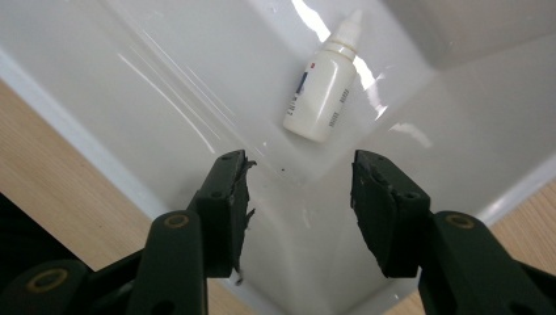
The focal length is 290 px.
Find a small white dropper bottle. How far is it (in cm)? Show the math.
Position in the image: (324, 85)
Opposite edges: (309, 63), (352, 82)
Apparent span = √((352 − 309)² + (82 − 63)²) = 47 px
Physical span ≈ 2.8 cm
Depth = focal length × physical span ÷ apparent span = 290 × 2.8 ÷ 47 = 17.3 cm
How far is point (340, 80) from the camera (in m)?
0.167
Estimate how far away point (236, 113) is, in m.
0.201
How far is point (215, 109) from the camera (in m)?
0.201
